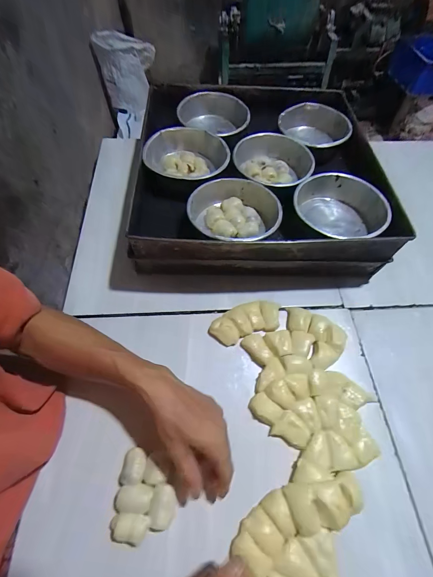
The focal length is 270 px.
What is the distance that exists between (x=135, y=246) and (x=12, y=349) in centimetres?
21.5

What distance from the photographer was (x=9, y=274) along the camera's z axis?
0.337m

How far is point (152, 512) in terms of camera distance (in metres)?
0.327

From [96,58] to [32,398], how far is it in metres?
1.934

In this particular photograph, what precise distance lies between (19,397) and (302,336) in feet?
1.343

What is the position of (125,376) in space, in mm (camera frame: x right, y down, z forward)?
(-106, 103, 319)

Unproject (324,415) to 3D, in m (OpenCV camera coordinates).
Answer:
(0.154, 0.181, 0.389)

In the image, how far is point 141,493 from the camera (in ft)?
1.103

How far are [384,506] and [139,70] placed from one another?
201.2 cm

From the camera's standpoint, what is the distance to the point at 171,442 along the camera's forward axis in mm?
303

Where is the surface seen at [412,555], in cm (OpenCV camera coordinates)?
(23.8, 32.4, 33.0)

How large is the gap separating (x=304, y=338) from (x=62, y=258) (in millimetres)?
1008

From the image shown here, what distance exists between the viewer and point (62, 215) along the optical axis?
1.095 meters

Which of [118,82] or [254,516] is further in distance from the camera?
[118,82]

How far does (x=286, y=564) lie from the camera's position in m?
0.311

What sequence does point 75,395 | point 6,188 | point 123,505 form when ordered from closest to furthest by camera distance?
point 123,505
point 75,395
point 6,188

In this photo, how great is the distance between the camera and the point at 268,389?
15.84 inches

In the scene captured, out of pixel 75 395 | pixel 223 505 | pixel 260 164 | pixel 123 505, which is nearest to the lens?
pixel 123 505

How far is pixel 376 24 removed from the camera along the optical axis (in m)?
1.946

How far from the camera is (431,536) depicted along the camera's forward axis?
365 millimetres

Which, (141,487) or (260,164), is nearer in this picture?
(141,487)

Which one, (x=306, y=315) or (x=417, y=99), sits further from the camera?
(x=417, y=99)

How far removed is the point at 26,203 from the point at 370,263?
1.030 m
